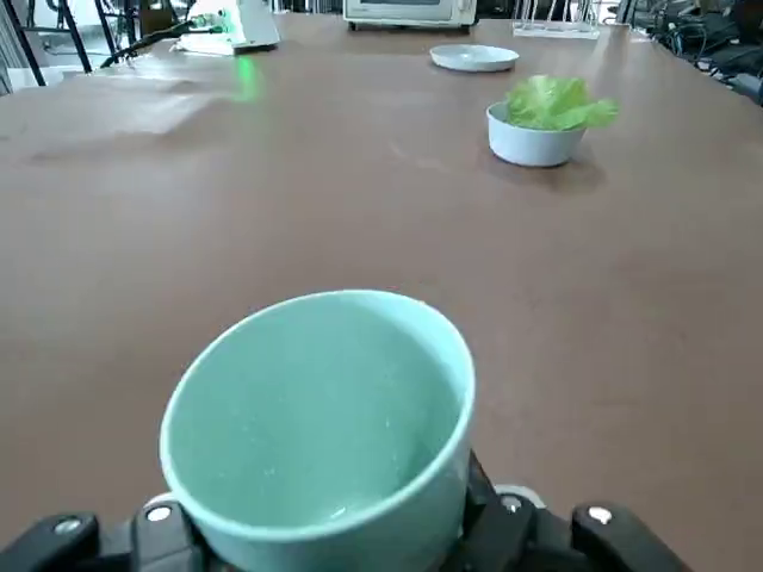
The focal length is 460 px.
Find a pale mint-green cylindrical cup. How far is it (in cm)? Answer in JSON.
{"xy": [314, 441], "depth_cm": 15.3}
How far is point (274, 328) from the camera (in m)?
0.136
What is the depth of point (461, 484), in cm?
9.9
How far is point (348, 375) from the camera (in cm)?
14.8
